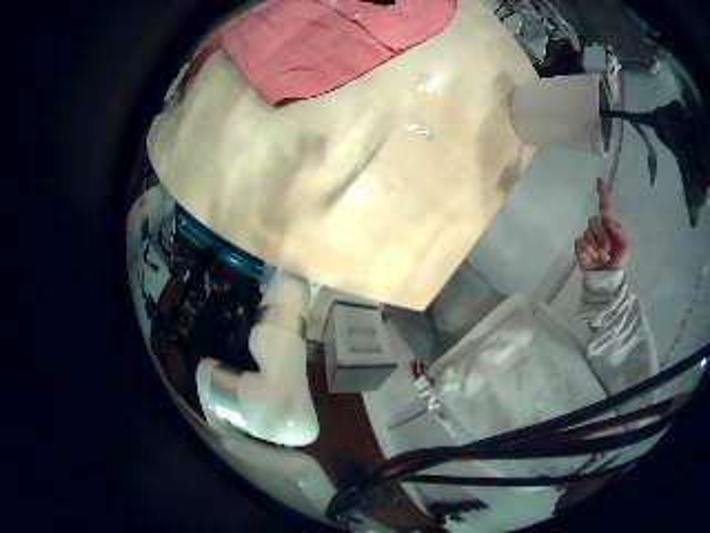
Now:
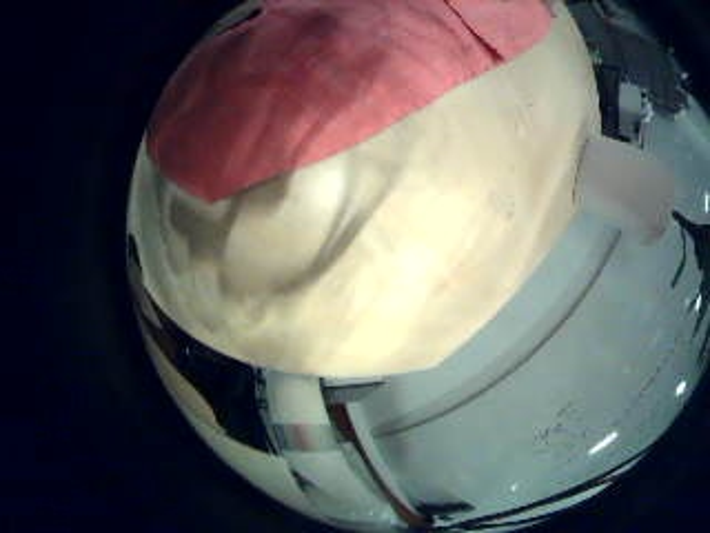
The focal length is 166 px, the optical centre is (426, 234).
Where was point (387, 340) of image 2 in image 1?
[359, 236]
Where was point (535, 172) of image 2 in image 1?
[445, 110]
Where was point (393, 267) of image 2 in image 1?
[353, 164]
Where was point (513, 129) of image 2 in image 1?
[412, 88]
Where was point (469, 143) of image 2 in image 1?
[382, 100]
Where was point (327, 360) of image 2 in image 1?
[316, 253]
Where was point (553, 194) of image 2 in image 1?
[479, 128]
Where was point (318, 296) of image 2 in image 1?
[314, 180]
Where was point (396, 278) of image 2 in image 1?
[355, 172]
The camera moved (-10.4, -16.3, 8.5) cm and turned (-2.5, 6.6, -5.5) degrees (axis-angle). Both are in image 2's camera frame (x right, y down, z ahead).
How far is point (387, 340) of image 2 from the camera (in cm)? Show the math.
In image 1: (359, 236)
Lens distortion: too large to triangulate
Estimated depth ≈ 19.5 cm
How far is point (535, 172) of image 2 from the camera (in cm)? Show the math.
In image 1: (445, 110)
Lens distortion: too large to triangulate
Estimated depth ≈ 17.1 cm
